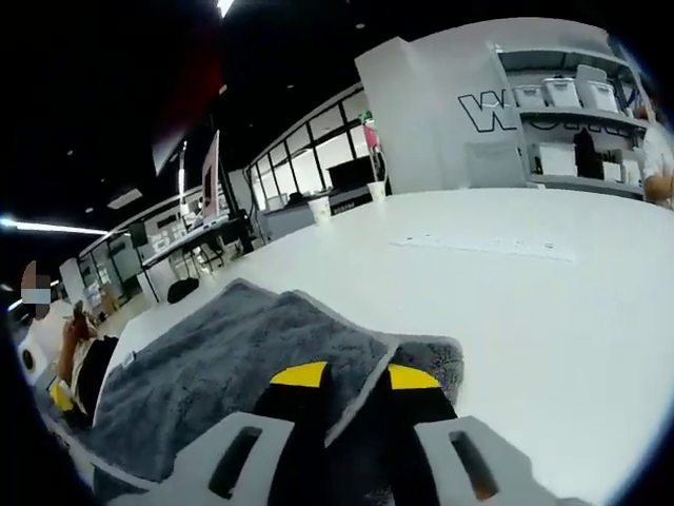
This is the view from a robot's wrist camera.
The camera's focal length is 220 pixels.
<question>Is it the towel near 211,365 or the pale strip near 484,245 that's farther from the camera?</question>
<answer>the pale strip</answer>
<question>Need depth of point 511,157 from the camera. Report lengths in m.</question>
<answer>approx. 1.197 metres</answer>
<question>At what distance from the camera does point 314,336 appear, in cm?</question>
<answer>approx. 16.3 centimetres</answer>
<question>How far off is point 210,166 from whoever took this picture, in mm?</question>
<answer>approx. 549 millimetres</answer>
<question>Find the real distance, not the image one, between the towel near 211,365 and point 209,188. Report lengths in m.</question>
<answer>approx. 0.619 metres</answer>
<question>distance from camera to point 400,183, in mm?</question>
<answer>approx. 2524 millimetres</answer>
